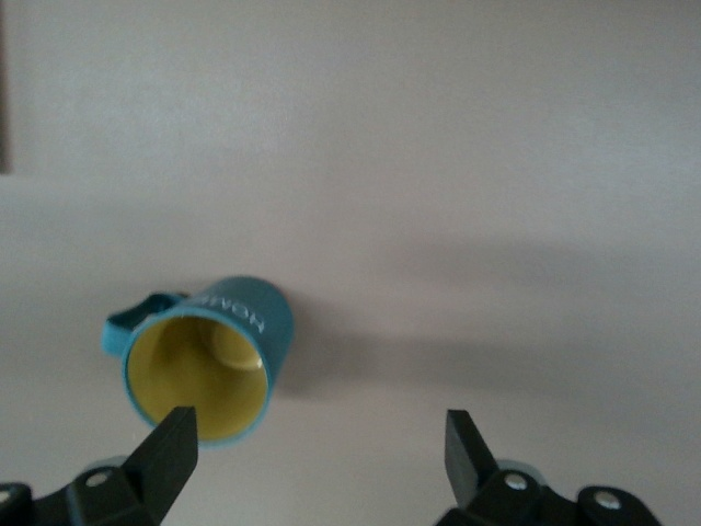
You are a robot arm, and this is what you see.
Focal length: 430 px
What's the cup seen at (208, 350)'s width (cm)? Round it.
Approximately 11 cm.
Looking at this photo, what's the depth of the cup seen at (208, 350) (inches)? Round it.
It's about 13 in away.
